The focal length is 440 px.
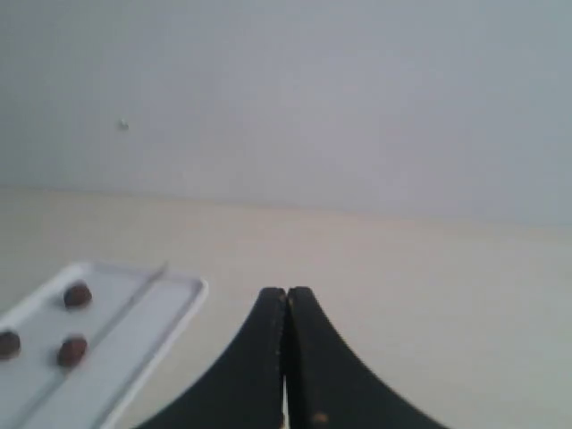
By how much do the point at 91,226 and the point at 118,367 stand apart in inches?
13.02

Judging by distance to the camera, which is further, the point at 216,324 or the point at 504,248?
the point at 504,248

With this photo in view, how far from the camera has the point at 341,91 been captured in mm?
630

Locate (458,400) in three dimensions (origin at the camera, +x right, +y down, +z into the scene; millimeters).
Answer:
(146, 170, 371)

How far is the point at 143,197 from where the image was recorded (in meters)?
0.790

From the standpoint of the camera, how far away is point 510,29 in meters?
0.539

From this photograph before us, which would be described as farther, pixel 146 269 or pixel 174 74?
pixel 174 74

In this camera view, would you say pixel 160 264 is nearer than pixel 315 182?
Yes

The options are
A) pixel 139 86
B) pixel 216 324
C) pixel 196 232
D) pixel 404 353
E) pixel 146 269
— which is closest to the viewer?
pixel 404 353

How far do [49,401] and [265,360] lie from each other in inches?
15.21

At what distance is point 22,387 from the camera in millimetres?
394

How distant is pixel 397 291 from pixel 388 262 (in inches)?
2.56

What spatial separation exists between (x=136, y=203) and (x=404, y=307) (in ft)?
1.621

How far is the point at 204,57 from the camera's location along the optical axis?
668 mm

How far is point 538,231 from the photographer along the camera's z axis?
64.1 cm

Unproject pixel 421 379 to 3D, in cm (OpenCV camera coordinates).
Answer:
(12.1, 16.2, 39.3)

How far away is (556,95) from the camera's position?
0.556 m

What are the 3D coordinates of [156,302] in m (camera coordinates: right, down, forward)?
(-0.145, 0.120, 0.503)

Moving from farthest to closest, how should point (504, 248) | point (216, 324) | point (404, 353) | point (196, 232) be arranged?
point (196, 232) > point (504, 248) > point (216, 324) > point (404, 353)

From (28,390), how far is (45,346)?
5.6 cm

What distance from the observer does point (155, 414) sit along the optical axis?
0.367m

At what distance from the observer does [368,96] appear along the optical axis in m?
0.622

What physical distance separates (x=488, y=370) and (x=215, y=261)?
339 millimetres
